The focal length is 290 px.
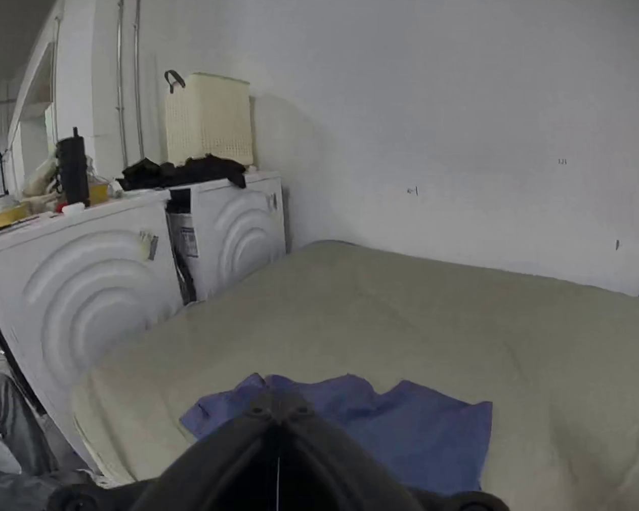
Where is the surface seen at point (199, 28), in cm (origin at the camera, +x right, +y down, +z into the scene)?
(-71.6, -151.1, 138.2)

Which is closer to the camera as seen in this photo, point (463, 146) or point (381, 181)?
point (463, 146)

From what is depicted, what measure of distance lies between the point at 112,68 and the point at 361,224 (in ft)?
5.470

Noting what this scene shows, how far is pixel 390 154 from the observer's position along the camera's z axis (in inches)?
46.86

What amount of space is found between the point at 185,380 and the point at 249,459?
511 millimetres

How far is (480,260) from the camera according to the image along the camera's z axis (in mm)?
1125

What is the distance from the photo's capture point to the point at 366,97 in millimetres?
1155

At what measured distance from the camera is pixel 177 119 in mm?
1104

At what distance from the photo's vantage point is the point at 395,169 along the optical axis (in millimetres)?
1202

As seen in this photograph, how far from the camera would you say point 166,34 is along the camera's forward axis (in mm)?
1366

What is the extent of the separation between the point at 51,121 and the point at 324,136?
213.6 centimetres

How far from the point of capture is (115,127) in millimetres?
1248

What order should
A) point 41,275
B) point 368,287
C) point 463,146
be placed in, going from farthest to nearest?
point 463,146
point 368,287
point 41,275

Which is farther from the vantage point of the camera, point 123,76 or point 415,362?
point 123,76

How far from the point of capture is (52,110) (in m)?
1.335

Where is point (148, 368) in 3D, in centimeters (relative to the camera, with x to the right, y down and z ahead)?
(-35.5, 23.7, 49.7)

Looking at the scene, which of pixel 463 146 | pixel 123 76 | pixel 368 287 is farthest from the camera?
pixel 123 76

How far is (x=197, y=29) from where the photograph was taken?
138.8 cm

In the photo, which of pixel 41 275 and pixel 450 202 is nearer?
pixel 41 275

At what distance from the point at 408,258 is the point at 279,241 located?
1.966 ft

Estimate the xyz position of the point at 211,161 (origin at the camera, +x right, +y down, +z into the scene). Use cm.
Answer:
(-40.9, -37.3, 102.5)

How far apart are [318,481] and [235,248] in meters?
1.063

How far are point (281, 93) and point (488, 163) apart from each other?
1.028m
